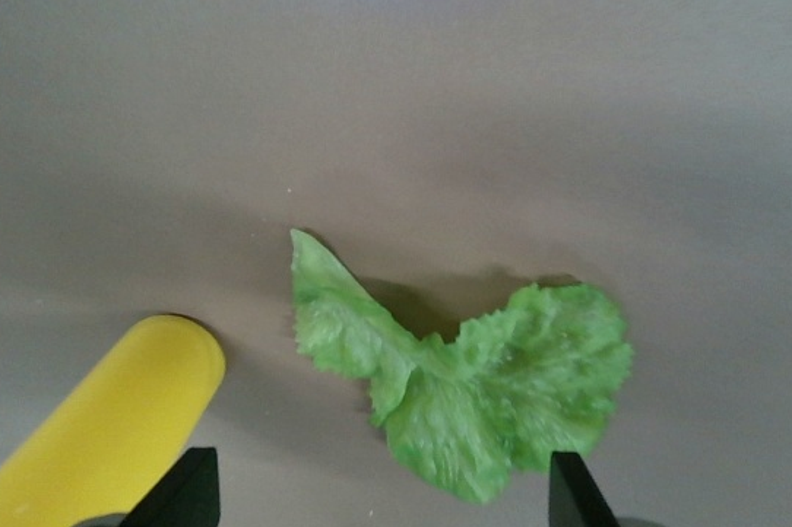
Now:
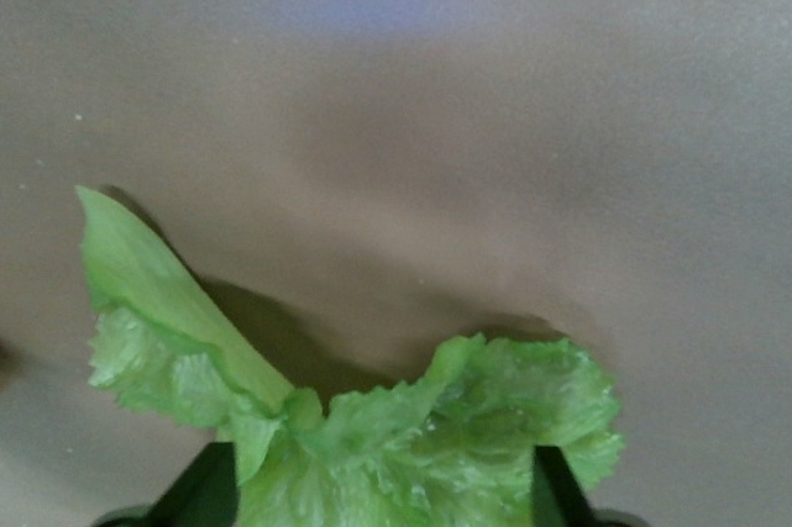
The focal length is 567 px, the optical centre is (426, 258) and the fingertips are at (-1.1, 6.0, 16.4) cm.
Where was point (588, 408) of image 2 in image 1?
[605, 325]
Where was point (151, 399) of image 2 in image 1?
[331, 360]
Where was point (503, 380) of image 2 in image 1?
[551, 314]
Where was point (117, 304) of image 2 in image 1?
[310, 299]
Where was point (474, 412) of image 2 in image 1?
[535, 339]
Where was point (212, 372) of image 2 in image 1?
[372, 336]
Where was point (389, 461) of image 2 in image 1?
[484, 383]
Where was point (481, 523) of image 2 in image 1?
[550, 416]
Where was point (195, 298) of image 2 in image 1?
[357, 290]
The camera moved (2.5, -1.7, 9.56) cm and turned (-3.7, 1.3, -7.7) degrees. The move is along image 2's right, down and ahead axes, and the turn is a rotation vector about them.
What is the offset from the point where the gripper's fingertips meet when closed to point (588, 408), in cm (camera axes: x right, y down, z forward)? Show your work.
Match in image 1: (605, 325)
Lens distortion: small
With the camera's turn undone = (605, 325) rotated by (3.7, -1.3, 7.7) degrees = (582, 310)
Shift in y = 310 - 408 = -98 px
Pixels from centre = 310 - 258 = 52 px
Depth = (focal length · move down - pixels from centre · move ahead) / shift = (567 · (-1.7) - 52 · 9.56) / (-98) = (-963.9 - 497.12) / (-98) = -1461.02 / (-98) = 14.9 cm
Right of the camera = (x - centre x) · depth / focal length = (588 - 426) · 14.9 / 567 = 4.3 cm
Down from the camera = (y - centre y) · depth / focal length = (408 - 258) · 14.9 / 567 = 3.9 cm
Offset = (right, down, depth) - fingertips = (4.3, 3.9, 14.9) - (-1.1, 6.0, 16.4) = (5.4, -2.1, -1.5) cm
Between the fingers? no
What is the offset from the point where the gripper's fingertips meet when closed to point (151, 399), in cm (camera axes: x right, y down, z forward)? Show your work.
Match in image 1: (331, 360)
Lens distortion: small
With the camera's turn undone = (331, 360) rotated by (3.7, -1.3, 7.7) degrees = (308, 309)
Shift in x = 308 - 151 = 157 px
Pixels from centre = 308 - 426 = -118 px
Depth = (focal length · move right - pixels from centre · move ahead) / shift = (567 · 2.5 - (-118) · 9.56) / 157 = (1417.5 - (-1128.08)) / 157 = 2545.58 / 157 = 16.2 cm
Right of the camera = (x - centre x) · depth / focal length = (151 - 426) · 16.2 / 567 = -7.9 cm
Down from the camera = (y - centre y) · depth / focal length = (399 - 258) · 16.2 / 567 = 4.0 cm
Offset = (right, down, depth) - fingertips = (-7.9, 4.0, 16.2) - (-1.1, 6.0, 16.4) = (-6.8, -2.0, -0.2) cm
Between the fingers? no
